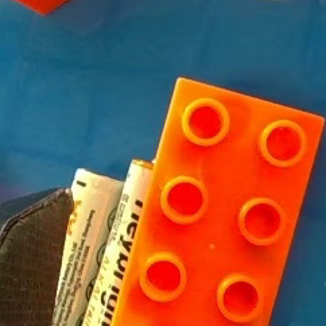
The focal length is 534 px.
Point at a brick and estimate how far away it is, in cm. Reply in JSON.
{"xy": [214, 238], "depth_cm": 10.6}
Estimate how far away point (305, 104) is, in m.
0.118
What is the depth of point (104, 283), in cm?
11.3
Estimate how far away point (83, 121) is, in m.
0.142
